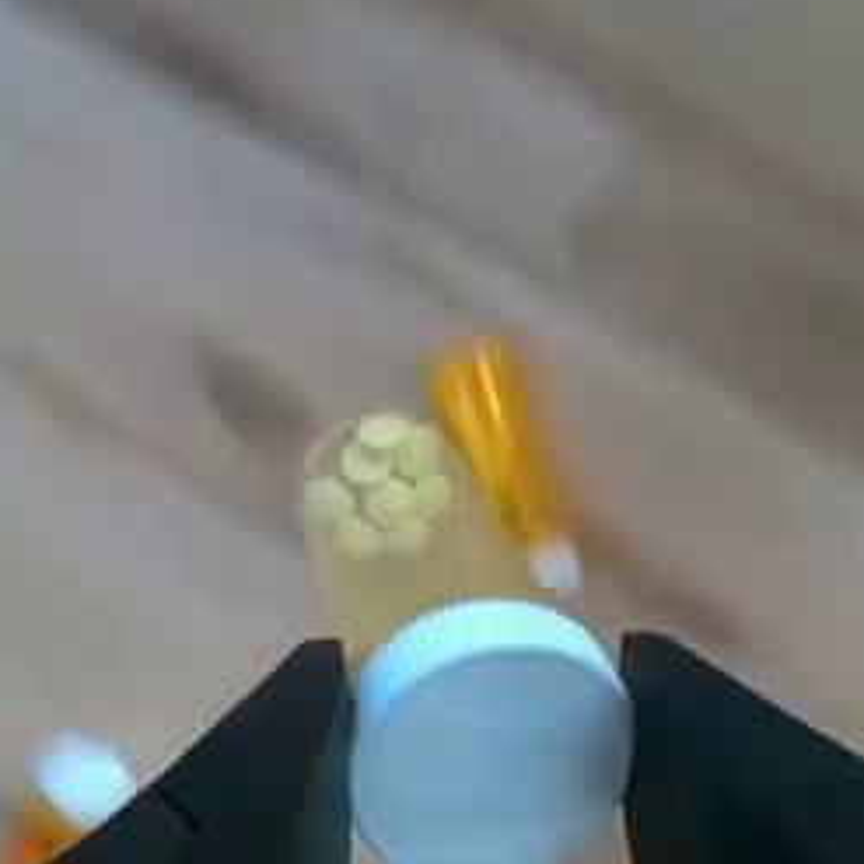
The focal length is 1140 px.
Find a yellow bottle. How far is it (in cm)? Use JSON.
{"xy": [487, 694], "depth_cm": 9.4}
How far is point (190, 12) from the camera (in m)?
0.310
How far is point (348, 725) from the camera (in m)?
0.092
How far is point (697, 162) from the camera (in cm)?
27.4
